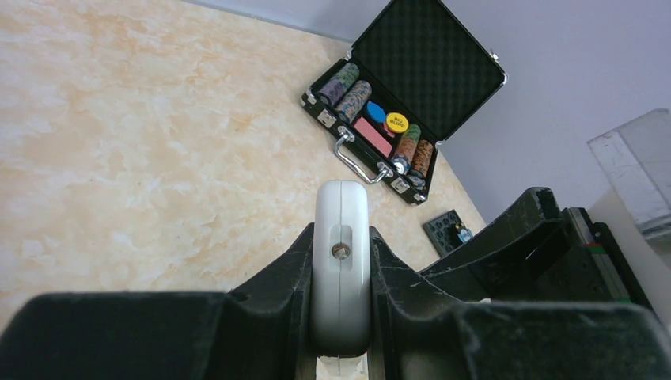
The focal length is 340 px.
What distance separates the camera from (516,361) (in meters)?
0.031

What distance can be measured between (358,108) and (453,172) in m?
0.345

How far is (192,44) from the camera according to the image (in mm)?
532

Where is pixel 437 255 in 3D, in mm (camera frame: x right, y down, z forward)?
(180, 122, 640)

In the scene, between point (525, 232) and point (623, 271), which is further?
point (525, 232)

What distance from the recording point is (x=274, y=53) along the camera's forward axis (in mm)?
654

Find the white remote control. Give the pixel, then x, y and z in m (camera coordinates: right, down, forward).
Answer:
[341,237], at (0.000, 0.014, 0.100)

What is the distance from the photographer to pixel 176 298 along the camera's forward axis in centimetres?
3.5

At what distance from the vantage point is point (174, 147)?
0.420 metres

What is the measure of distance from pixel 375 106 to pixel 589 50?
457mm

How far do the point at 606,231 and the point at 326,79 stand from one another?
22.69 inches

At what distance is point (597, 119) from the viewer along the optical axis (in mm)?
706

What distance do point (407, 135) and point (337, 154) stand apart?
0.662 feet

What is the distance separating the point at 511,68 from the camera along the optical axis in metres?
0.801

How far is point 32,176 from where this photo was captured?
314mm

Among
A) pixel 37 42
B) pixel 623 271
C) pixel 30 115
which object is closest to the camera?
pixel 623 271

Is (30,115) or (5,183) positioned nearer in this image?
(5,183)

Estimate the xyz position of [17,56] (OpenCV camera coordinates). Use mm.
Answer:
(-345, -142, 361)
